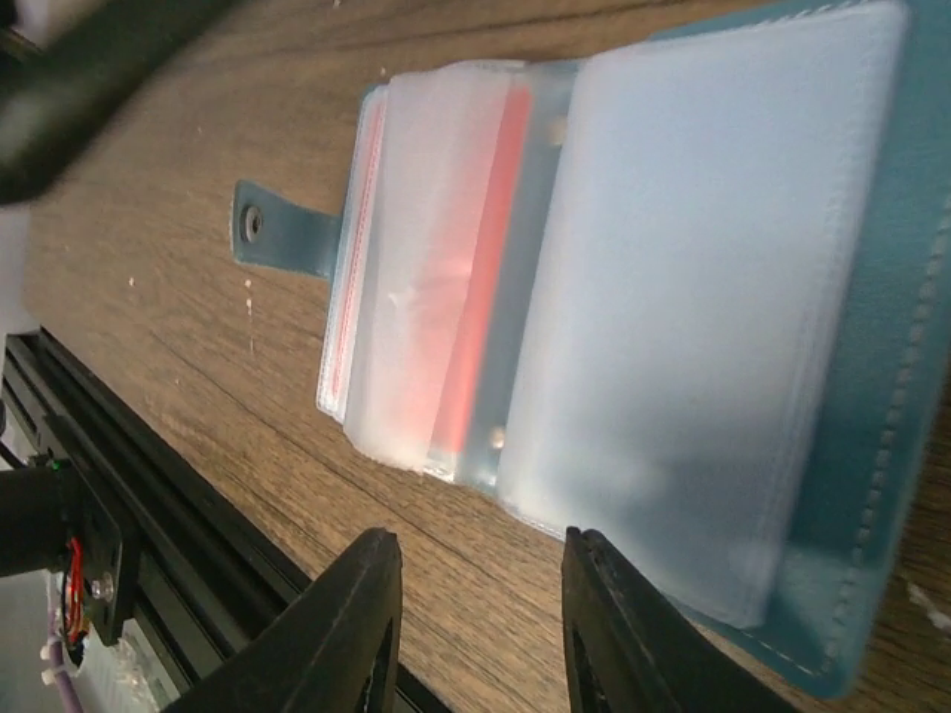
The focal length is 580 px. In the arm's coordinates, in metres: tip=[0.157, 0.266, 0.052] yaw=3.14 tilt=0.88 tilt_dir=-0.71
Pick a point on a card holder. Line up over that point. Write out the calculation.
Card holder: pixel (699, 297)
Going straight down, the gripper lands at: (569, 539)
Error right in the image ≈ 0.028 m
Error up in the image ≈ 0.044 m
Image right, in the arm's axes = (cos(yaw), sin(yaw)) = (cos(3.14), sin(3.14)) = (-1.000, 0.002)
Image up, in the arm's axes = (-sin(yaw), cos(yaw)) = (-0.002, -1.000)
Move = error right · image right + error up · image up = 0.028 · (-1.000, 0.002) + 0.044 · (-0.002, -1.000) = (-0.028, -0.044) m
New position = tip + move = (0.157, 0.266) + (-0.028, -0.044) = (0.129, 0.222) m
Length of the move = √((-0.028)² + (-0.044)²) = 0.052 m
Lined up already (within 0.02 m)? 0.052 ≥ 0.02, so no
